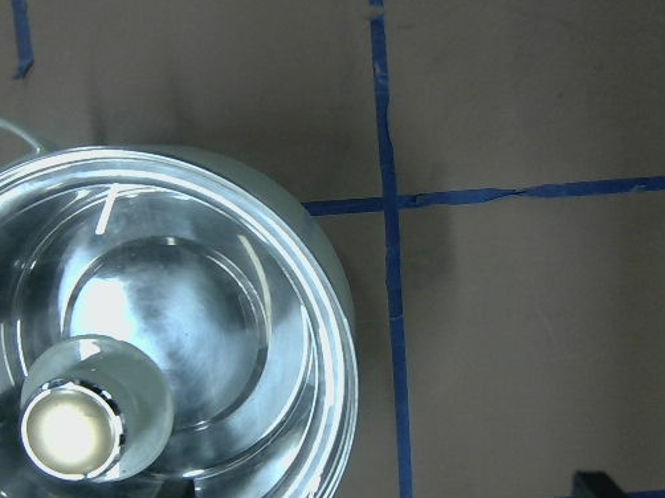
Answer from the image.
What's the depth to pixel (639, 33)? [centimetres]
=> 42.0 centimetres
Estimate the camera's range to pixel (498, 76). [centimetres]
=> 42.3 centimetres
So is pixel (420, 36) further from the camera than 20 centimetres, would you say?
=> yes
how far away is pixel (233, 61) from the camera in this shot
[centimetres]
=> 42.3 centimetres
